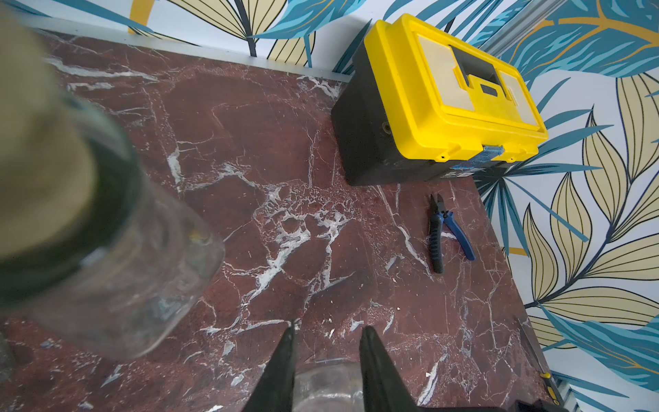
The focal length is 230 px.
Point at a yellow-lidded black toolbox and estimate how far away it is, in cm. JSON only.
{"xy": [436, 112], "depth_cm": 24.6}
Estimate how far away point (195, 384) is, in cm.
22.7
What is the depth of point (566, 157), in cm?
48.4
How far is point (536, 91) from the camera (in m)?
0.51
